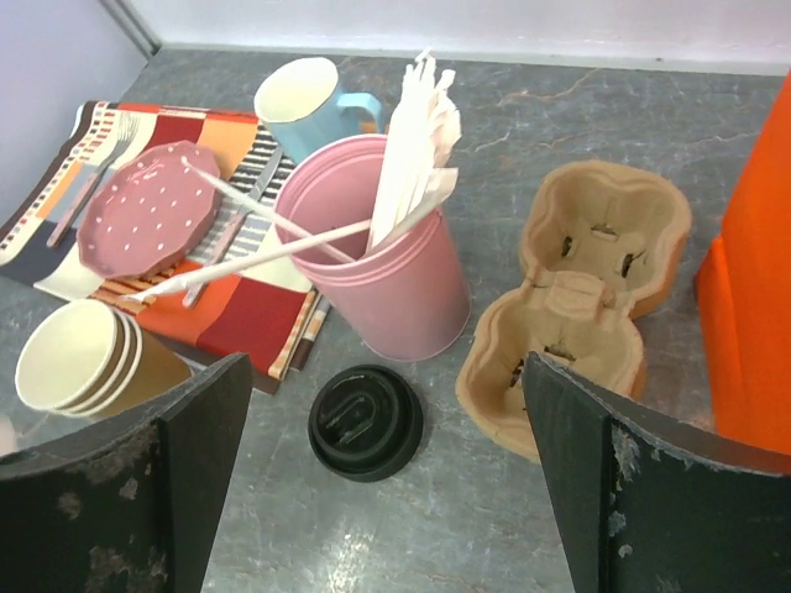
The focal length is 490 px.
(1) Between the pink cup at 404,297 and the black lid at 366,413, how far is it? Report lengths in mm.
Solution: 106
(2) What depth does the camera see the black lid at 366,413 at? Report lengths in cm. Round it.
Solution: 36
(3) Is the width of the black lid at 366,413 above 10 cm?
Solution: no
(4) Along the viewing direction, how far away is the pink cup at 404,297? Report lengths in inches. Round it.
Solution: 12
